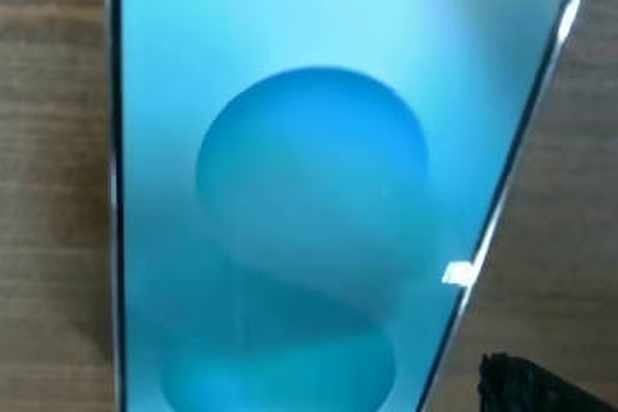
Input: Should you shift left or right to be lined up with the phone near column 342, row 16? Answer in JSON.
Output: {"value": "right"}
Input: you need to point at the silver strip near column 559, row 35 - up or down in your camera picture? Answer in JSON.
Output: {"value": "up"}
Input: Checking alignment with the silver strip near column 559, row 35: does the arm go left or right? Answer in JSON.
Output: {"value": "right"}
Input: tell me up or down in the wrist image to point at the phone
Answer in JSON.
Output: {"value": "up"}
Input: how far do the fingers have to go forward to get to the phone
Measure in inches. Answer in JSON.
Output: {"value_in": 0.7}
Input: Distance from the jaw tips to the silver strip near column 559, row 35 along the approach axis (inches)? Answer in JSON.
Output: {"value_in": 0.8}
